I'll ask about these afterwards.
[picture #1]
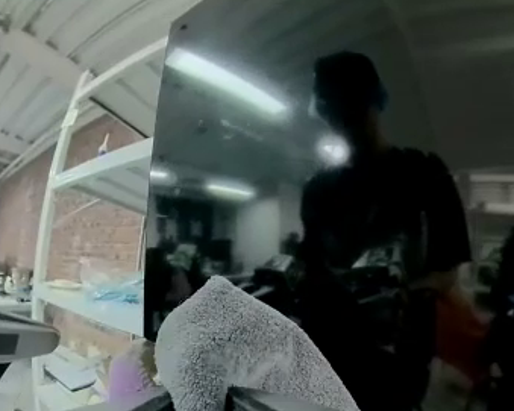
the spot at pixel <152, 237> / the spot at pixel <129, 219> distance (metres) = 1.25
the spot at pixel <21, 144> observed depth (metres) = 2.64
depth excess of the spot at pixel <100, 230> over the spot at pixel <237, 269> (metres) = 1.20
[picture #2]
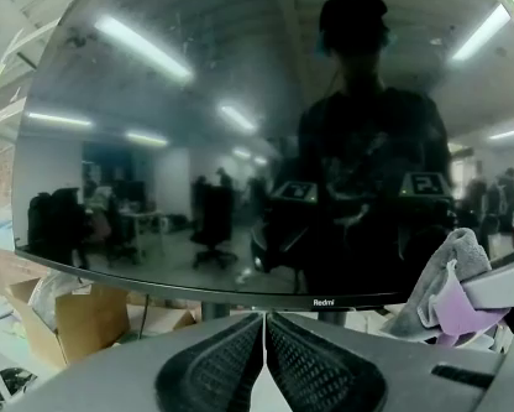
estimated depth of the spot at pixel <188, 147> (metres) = 0.22
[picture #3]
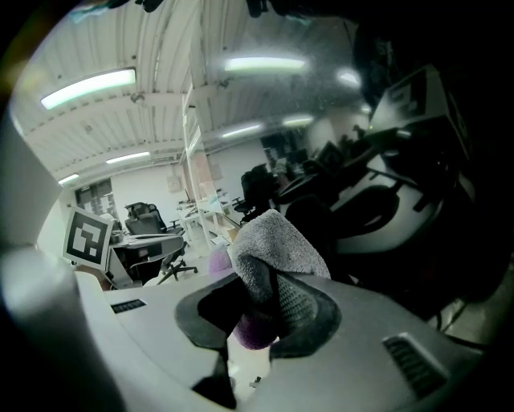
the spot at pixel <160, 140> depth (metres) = 2.90
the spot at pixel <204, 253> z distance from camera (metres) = 2.26
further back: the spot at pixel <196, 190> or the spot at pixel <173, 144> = spot at pixel <173, 144>
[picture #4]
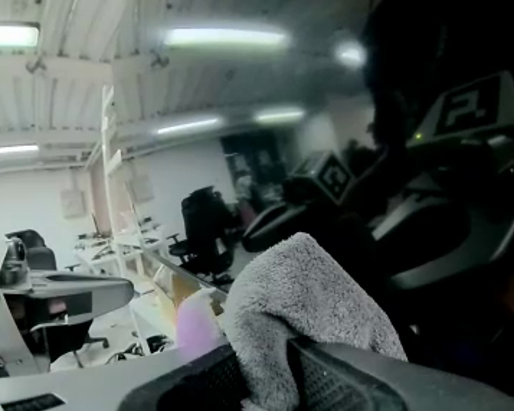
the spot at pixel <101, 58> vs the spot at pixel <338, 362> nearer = spot at pixel <338, 362>
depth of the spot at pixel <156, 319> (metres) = 1.08
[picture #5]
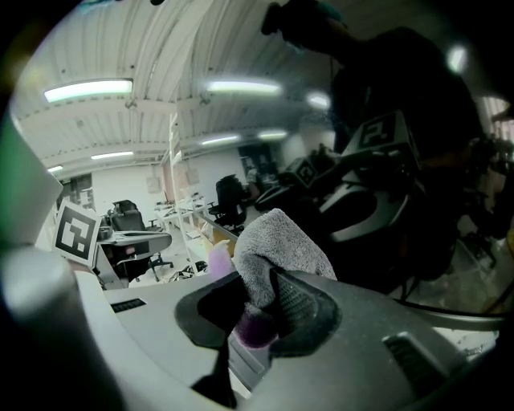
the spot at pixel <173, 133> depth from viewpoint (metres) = 1.04
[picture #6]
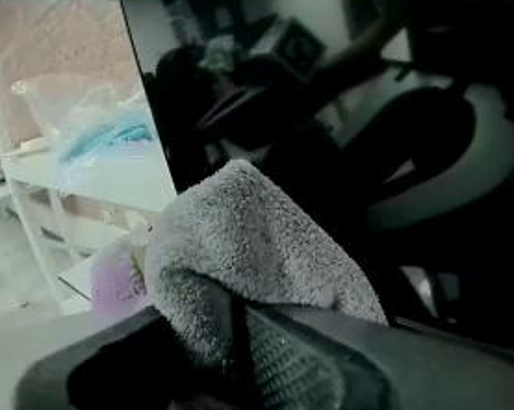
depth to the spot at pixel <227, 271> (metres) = 0.09
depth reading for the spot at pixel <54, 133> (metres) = 0.30
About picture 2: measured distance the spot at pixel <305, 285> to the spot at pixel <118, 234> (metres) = 0.25
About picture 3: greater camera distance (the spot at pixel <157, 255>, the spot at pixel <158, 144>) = spot at pixel <158, 144>
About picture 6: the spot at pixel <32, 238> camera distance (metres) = 0.61
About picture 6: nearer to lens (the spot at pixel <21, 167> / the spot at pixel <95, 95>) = spot at pixel <95, 95>
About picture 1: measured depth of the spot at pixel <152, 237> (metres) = 0.36
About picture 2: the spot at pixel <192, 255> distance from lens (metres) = 0.21
